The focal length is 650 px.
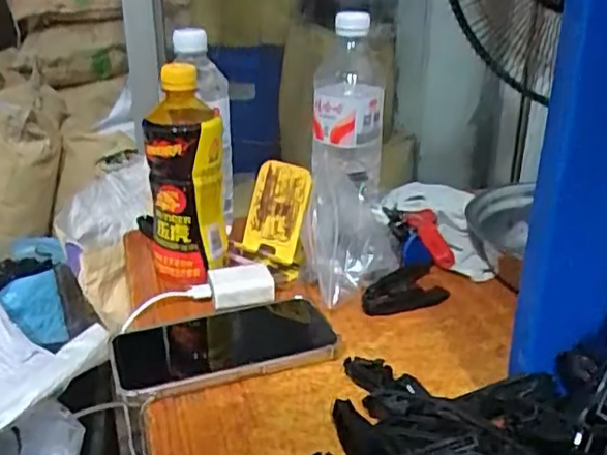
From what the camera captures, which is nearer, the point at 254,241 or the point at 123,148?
the point at 254,241

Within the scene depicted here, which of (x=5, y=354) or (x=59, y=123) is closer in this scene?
(x=5, y=354)

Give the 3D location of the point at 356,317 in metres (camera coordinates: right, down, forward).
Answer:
(0.044, 0.075, 0.545)

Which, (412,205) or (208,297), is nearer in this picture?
(208,297)

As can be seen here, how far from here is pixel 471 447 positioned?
1.096 feet

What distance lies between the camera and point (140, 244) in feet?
2.28

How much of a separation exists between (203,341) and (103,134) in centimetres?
85.5

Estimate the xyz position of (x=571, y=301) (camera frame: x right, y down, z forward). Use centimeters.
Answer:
(16.2, 4.5, 40.3)

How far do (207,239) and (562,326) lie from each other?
0.31m

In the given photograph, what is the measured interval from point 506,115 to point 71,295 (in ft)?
3.08

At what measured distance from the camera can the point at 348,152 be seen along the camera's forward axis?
631 millimetres

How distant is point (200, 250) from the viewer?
1.923 feet

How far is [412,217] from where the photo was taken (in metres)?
0.63

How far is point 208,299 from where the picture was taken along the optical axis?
555 mm

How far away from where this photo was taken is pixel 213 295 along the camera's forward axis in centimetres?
54.9

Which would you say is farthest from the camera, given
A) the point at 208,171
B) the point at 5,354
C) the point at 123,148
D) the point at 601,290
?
the point at 123,148

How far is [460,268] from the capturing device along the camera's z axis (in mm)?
609

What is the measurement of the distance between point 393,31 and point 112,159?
2.765 ft

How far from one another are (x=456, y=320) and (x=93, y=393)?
0.56 metres

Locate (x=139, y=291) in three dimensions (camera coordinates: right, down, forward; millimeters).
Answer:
(-181, 70, 713)

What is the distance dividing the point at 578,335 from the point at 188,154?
0.33 m

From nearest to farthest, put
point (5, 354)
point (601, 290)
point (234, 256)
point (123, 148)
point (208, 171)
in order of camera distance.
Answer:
point (601, 290)
point (208, 171)
point (234, 256)
point (5, 354)
point (123, 148)

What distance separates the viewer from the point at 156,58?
1.26 meters
